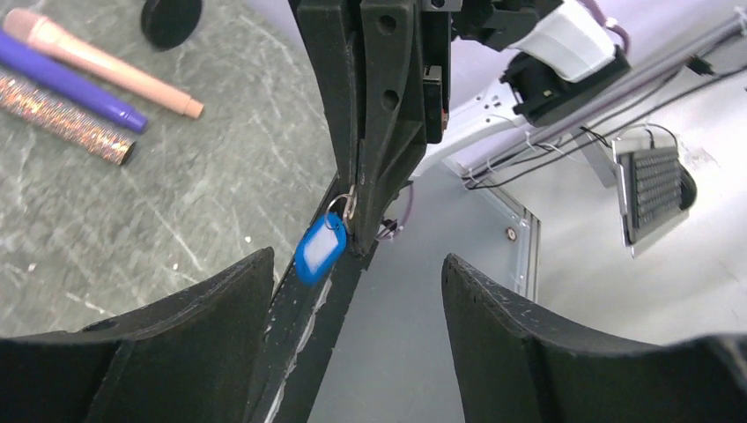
Q1. Please state whether the small bright-blue tag is down or up from the purple pen at (22,59) in the image frame. Answer in JSON.
A1. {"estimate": "down"}

Q2. is the small bright-blue tag too wide for a gripper opening of 4cm? Answer in JSON.
A2. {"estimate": false}

Q3. The purple pen at (22,59) is where the small bright-blue tag has to end up. Which way does it move, left or right? Answer in JSON.
A3. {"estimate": "left"}

Q4. Considering only the image's vertical axis, to reach the glitter pen at (29,101), which way does the small bright-blue tag need to move? Answer in JSON.
A4. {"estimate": "up"}

Q5. Which side of the image would the small bright-blue tag move toward on its way to the glitter pen at (29,101), the left or the right? Answer in JSON.
A5. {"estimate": "left"}

Q6. Does the glitter pen at (29,101) have to move farther from or closer to the camera to get to the small bright-blue tag? Answer in JSON.
A6. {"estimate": "closer"}

